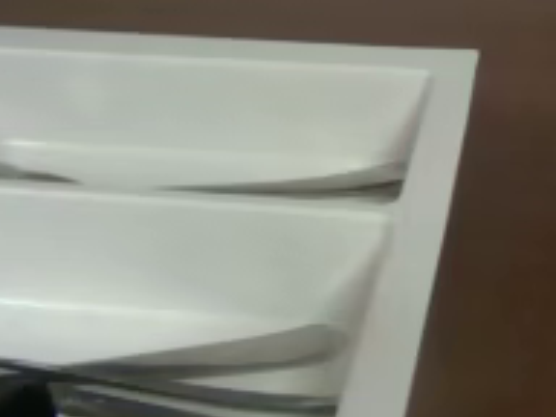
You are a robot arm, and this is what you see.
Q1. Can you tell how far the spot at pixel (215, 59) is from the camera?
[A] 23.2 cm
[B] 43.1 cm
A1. [B] 43.1 cm

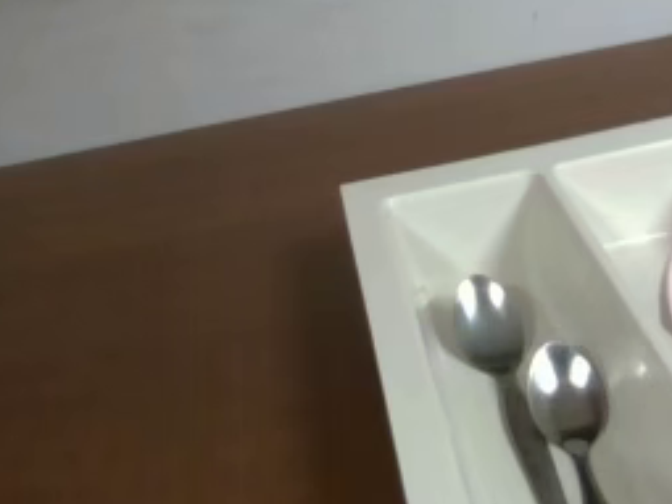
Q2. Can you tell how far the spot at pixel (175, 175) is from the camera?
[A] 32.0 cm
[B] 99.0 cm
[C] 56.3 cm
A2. [C] 56.3 cm

